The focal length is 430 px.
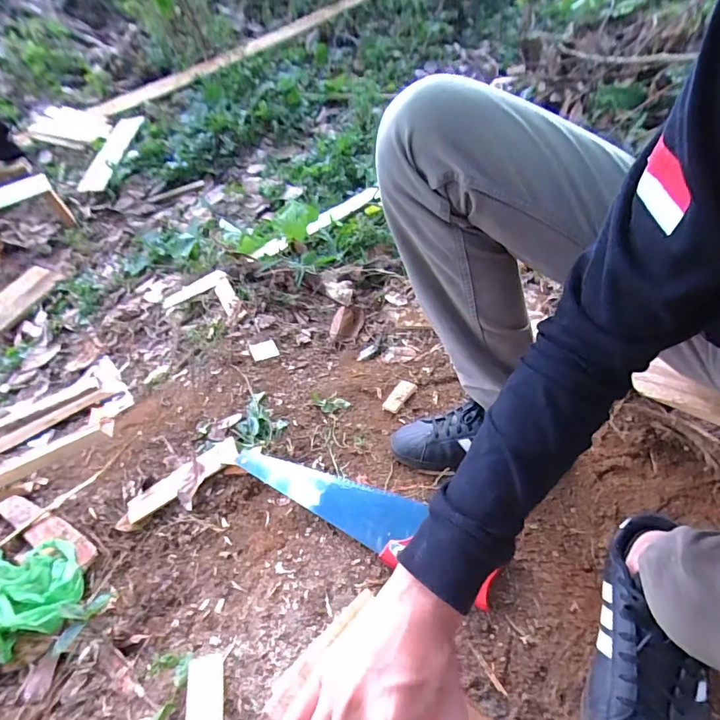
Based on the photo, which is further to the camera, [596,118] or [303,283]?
[596,118]

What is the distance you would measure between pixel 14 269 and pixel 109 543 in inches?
58.33

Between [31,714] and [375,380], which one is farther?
[375,380]

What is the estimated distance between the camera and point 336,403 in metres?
0.828

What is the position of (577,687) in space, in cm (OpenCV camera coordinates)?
(22.5, 33.9, 44.2)

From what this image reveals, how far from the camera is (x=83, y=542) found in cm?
72.8

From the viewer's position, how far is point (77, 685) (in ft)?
1.786

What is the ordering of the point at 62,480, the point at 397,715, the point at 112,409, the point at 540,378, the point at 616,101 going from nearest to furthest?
the point at 397,715 → the point at 540,378 → the point at 62,480 → the point at 112,409 → the point at 616,101

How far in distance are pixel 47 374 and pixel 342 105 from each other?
2.055 meters

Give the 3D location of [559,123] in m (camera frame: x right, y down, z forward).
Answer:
(0.183, -0.217, 0.393)

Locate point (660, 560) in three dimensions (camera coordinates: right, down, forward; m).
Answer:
(0.286, 0.191, 0.406)

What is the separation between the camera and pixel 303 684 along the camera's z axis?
29.8 centimetres

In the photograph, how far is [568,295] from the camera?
1.078 feet

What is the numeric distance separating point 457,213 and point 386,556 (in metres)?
0.416

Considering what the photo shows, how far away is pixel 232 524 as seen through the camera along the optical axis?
0.685 meters

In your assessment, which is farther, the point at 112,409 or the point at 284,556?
the point at 112,409

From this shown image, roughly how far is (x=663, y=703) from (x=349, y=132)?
2.209 metres

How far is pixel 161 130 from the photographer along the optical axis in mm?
2154

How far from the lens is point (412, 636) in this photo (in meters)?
0.288

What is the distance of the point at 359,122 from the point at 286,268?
131.0 cm

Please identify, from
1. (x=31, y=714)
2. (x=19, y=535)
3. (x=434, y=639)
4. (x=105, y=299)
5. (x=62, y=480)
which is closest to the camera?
(x=434, y=639)

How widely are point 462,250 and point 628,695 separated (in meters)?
0.445

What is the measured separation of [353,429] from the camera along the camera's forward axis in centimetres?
77.0
